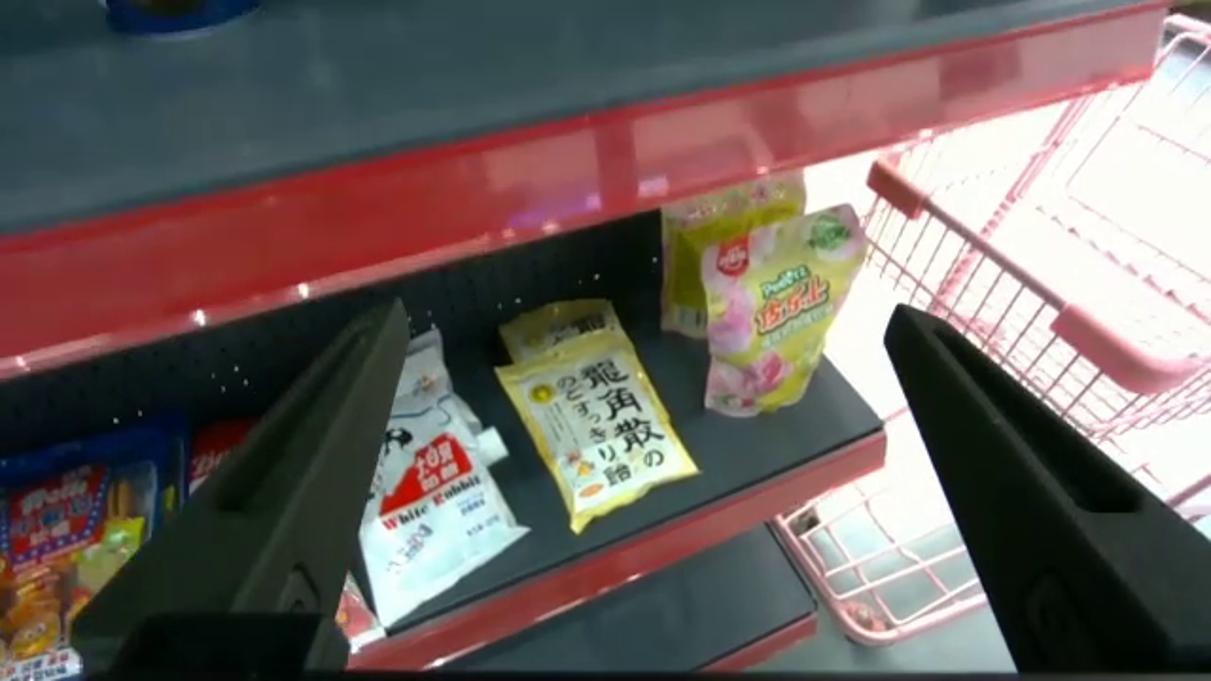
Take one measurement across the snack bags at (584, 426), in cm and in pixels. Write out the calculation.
Physical span: about 13.1 cm
Edge pixels: (537, 450), (654, 392)
Span in the image = sqrt((654 - 537)^2 + (450 - 392)^2) = 131 px
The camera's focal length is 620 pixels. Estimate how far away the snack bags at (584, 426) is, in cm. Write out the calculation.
Distance from the camera = focal length * physical span / span in the image = 620 * 13.1 / 131 = 62.0 cm
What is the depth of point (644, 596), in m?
0.908
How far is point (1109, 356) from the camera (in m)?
0.436
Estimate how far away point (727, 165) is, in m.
0.252
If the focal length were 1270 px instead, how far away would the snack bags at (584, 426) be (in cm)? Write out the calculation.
Distance from the camera = focal length * physical span / span in the image = 1270 * 13.1 / 131 = 127.0 cm
